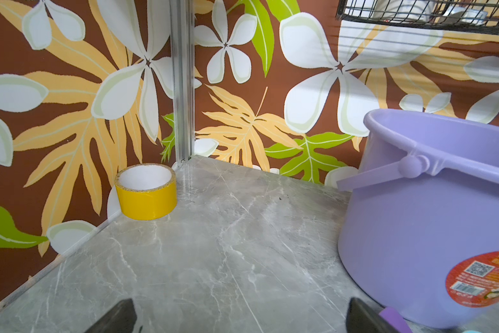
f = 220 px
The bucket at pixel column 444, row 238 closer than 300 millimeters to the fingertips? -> yep
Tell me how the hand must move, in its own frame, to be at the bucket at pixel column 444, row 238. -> 171 millimeters right, 26 millimeters down, 80 millimeters forward
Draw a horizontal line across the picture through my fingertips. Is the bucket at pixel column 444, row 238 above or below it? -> above
